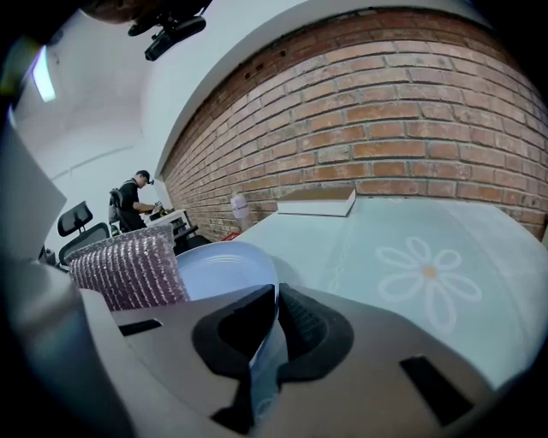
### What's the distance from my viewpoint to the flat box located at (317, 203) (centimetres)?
33.1cm from the camera.

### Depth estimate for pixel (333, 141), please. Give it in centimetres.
About 37.6cm from the camera.

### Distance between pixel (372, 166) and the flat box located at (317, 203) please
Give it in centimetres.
Close to 23.3cm.

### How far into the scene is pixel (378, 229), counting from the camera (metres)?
Depth: 0.215m.

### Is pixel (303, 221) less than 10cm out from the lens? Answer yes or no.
no

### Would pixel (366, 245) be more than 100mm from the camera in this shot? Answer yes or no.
yes

